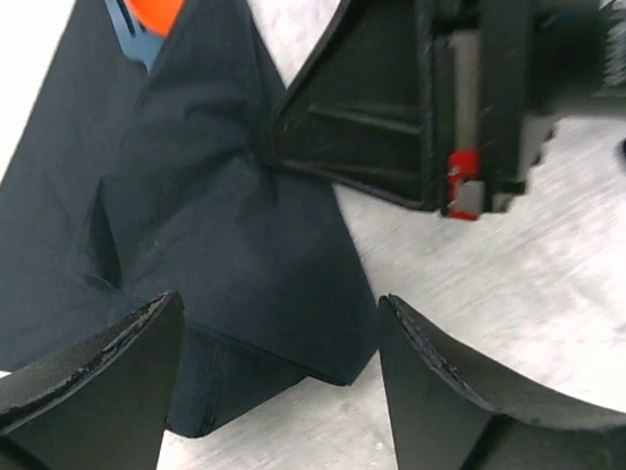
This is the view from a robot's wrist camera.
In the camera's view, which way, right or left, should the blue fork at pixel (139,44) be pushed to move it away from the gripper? left
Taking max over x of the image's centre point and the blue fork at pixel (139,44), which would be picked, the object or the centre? the centre
